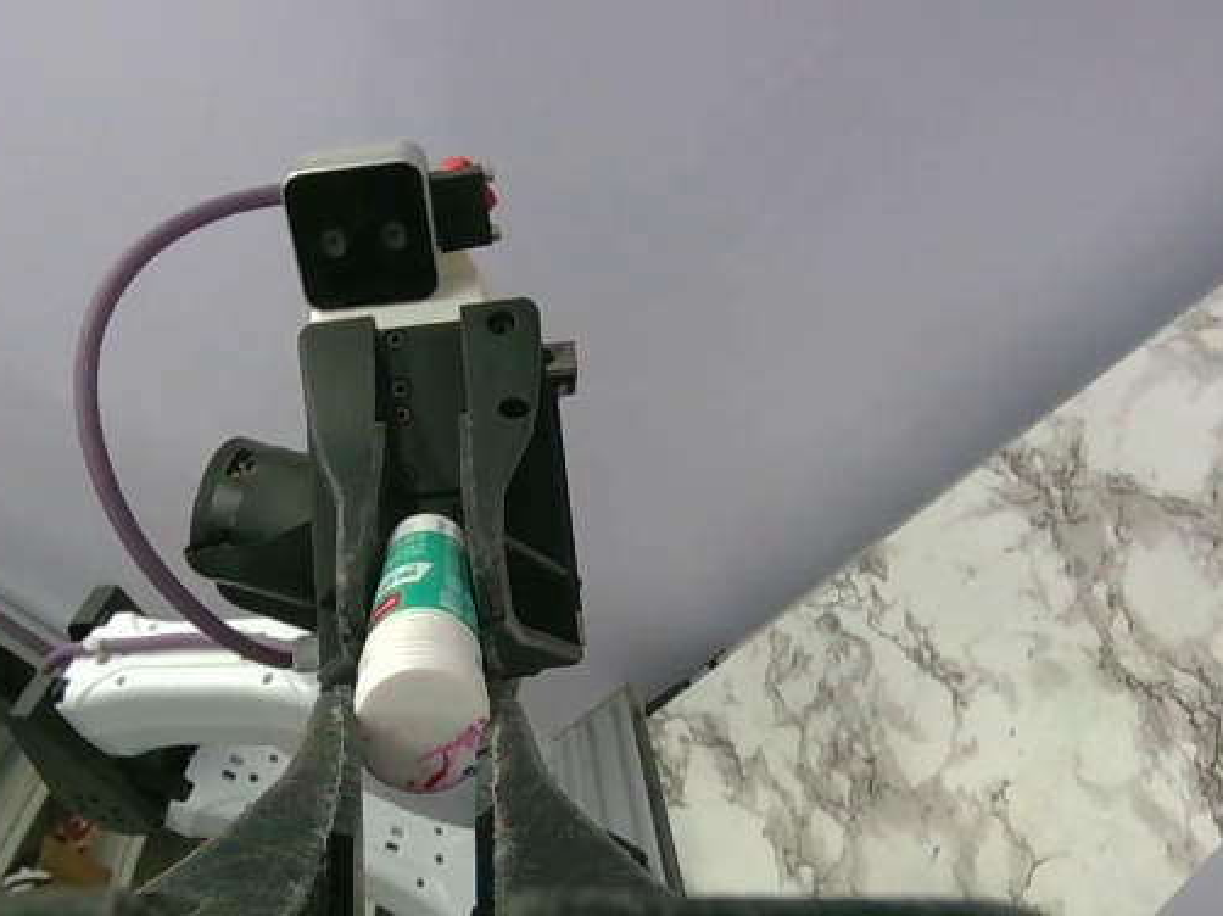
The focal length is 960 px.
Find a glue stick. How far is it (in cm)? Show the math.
Location: (420, 695)
Edges: (364, 652), (481, 652)
Span in the image = 481 - 364 = 117 px
Physical span ≈ 1.7 cm
Depth = focal length × physical span / span in the image = 960 × 1.7 / 117 = 13.9 cm
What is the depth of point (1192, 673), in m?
0.49
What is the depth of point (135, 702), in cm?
47.3
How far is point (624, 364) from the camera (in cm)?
71.2
